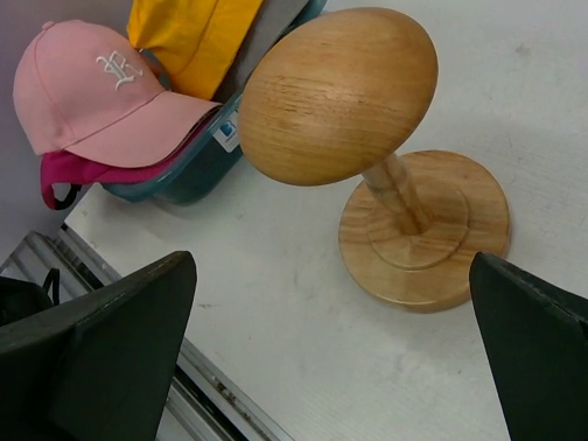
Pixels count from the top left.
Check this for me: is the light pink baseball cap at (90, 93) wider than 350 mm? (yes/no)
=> no
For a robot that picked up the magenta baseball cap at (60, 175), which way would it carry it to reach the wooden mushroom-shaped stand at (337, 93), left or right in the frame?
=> right
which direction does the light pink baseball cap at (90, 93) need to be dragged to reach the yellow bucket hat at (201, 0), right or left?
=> right
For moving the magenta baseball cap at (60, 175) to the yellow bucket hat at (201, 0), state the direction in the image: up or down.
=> up
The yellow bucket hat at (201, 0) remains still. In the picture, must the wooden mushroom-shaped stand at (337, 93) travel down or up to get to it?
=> up
